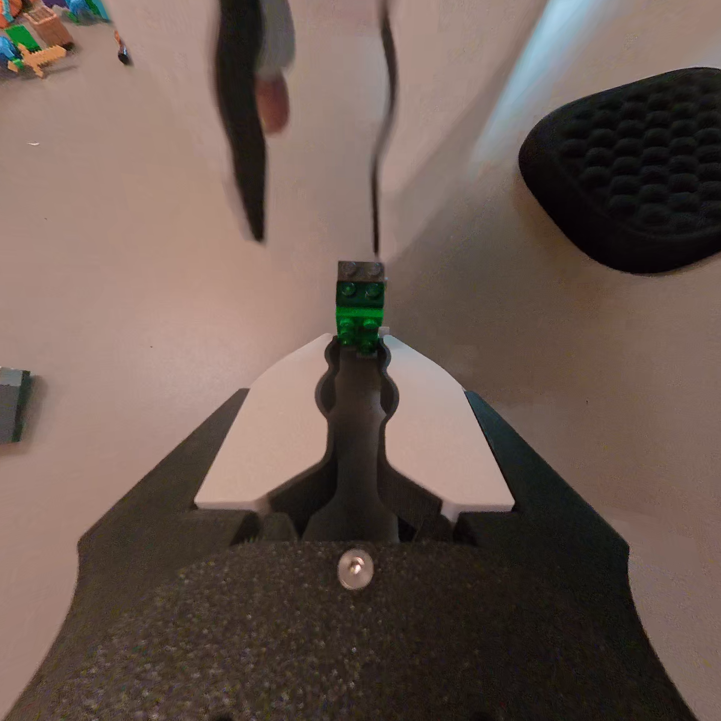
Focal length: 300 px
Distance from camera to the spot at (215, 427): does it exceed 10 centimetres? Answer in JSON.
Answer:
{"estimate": false}
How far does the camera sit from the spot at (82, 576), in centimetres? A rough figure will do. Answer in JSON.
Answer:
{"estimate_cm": 5}
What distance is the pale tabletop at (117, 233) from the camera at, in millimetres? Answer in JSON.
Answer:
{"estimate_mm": 172}
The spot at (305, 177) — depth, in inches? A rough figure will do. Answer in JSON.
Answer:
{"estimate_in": 7}
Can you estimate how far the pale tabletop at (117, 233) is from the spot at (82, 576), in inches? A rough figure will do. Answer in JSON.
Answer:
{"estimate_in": 7}
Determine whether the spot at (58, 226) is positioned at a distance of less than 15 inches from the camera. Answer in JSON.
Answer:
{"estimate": true}
